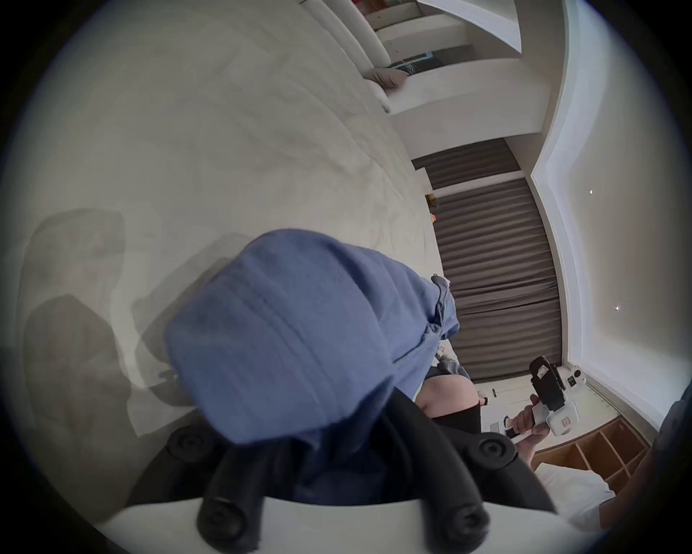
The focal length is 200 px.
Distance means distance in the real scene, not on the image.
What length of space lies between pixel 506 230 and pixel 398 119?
8.310 ft

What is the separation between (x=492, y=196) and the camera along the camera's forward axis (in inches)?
109.11

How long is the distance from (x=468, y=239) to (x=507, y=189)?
123.0 cm

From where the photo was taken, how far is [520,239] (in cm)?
254.2

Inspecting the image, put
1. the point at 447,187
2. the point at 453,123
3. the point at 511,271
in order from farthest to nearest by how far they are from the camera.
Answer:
the point at 447,187, the point at 511,271, the point at 453,123

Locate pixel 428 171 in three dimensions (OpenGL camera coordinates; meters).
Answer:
(1.554, 2.009, -3.344)

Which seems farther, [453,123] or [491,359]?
[491,359]

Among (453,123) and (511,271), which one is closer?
(453,123)

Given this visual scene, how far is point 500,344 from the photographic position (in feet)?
8.888

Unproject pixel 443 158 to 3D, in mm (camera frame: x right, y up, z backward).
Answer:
(1843, 2272, -3185)

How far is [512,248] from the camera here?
262.1 centimetres

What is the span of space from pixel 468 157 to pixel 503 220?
134.9 cm

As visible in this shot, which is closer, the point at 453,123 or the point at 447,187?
the point at 453,123

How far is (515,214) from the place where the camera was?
2.577 m

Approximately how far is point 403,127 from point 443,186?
6.225ft

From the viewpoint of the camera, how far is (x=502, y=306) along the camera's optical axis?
271.9 cm

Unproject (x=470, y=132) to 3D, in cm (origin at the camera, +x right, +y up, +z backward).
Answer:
(140.5, 165.3, -164.6)

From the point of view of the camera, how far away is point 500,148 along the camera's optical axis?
2567 mm

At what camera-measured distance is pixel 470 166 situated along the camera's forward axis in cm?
291.6

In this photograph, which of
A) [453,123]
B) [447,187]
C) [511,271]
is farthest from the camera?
[447,187]

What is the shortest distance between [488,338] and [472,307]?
0.650 m

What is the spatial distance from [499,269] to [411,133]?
248.1 centimetres

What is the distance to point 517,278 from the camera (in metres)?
2.577
